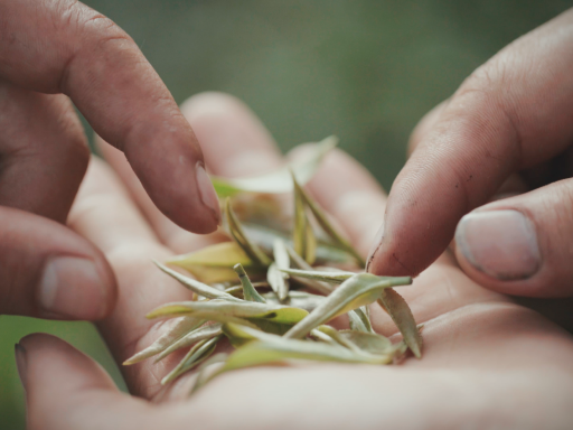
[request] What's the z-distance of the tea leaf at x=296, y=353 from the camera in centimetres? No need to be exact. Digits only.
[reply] 12
